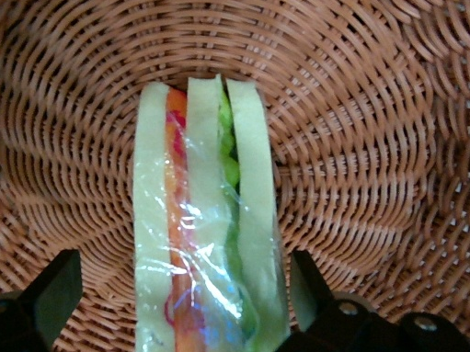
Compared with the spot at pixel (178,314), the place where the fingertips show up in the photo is higher.
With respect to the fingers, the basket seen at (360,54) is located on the right.
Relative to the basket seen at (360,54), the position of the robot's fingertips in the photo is lower.
